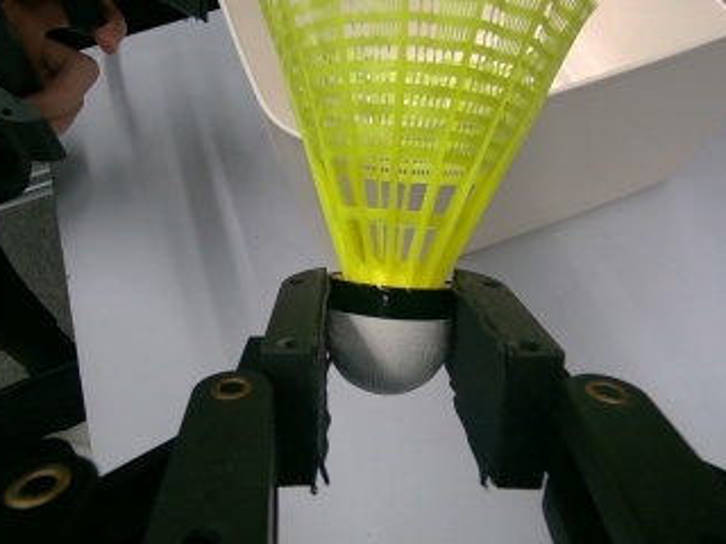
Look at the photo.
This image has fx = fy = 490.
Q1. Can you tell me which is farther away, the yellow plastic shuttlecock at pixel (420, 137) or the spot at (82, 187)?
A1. The spot at (82, 187)

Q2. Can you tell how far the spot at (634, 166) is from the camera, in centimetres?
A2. 27.2 centimetres

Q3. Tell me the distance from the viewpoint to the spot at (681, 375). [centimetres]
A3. 27.9 centimetres

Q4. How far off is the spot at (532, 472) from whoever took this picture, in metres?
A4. 0.075 metres

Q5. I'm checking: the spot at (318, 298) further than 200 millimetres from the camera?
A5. No

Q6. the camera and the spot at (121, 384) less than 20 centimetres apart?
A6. No

